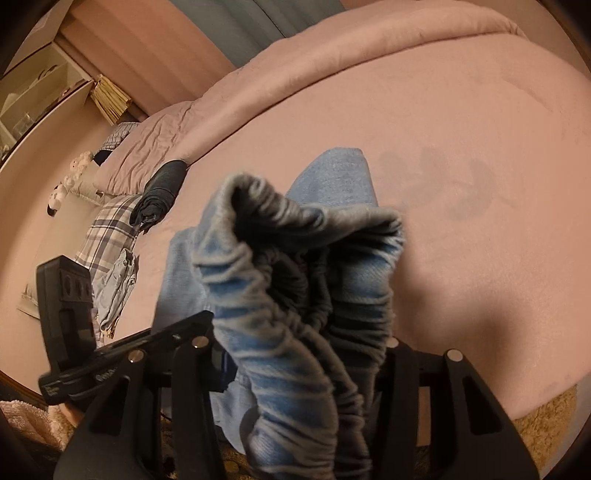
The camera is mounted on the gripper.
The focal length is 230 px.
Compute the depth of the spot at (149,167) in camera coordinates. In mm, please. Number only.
753
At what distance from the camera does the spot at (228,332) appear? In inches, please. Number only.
2.5
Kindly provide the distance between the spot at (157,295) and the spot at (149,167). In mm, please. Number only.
658
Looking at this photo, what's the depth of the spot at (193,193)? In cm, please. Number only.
49.1
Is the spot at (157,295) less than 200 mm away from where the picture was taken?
no
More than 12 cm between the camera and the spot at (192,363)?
no
